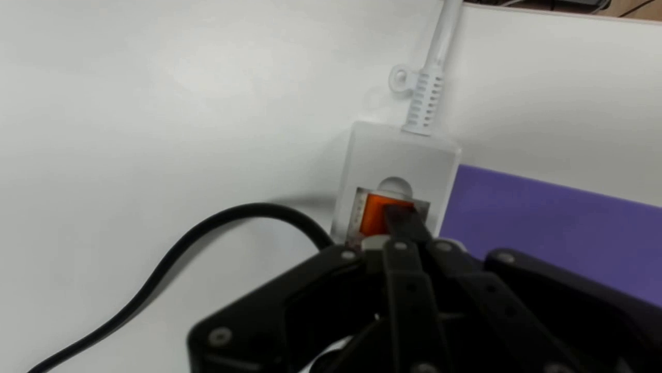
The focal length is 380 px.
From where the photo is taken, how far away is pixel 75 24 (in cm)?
20.4

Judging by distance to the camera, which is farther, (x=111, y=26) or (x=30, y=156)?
(x=30, y=156)

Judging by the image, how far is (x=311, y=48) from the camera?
19.6 centimetres

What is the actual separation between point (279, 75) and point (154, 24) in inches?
2.79

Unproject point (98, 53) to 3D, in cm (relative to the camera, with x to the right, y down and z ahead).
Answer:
(-12.8, -7.3, 20.6)

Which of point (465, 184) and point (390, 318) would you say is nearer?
point (390, 318)

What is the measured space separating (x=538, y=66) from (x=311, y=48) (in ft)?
0.374

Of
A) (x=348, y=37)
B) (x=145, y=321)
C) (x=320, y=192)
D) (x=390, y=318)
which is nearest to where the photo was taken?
(x=390, y=318)

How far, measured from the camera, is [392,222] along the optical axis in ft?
0.485

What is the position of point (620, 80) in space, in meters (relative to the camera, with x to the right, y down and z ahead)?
(0.142, -0.053, 0.187)

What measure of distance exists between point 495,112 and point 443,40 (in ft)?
0.160

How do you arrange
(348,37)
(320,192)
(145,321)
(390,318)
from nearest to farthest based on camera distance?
1. (390,318)
2. (348,37)
3. (320,192)
4. (145,321)

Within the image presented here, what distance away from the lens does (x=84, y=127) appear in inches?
8.55

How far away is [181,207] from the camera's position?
0.733ft

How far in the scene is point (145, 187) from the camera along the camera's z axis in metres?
0.222

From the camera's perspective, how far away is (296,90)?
20.1 centimetres

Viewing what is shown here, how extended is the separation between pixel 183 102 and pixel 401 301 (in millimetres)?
170

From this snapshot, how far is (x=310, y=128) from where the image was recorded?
8.10 inches

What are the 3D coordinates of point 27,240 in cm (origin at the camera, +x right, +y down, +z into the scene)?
(-19.2, 3.3, 23.8)

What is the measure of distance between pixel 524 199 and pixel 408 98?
0.272 ft

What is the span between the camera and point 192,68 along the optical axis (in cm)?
20.3

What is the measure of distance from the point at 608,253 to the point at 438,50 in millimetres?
145
